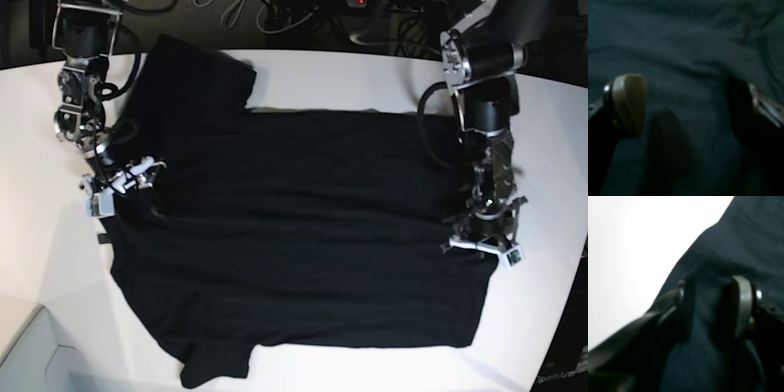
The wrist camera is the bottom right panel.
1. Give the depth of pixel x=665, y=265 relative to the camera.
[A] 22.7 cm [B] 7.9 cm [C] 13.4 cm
[C]
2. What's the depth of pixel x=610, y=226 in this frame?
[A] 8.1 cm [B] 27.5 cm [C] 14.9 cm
[C]
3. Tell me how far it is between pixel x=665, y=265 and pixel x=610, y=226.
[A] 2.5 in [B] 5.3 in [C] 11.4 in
[A]
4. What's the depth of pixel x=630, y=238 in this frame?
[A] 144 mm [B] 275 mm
[A]
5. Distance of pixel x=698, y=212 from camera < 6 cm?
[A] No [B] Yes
[A]
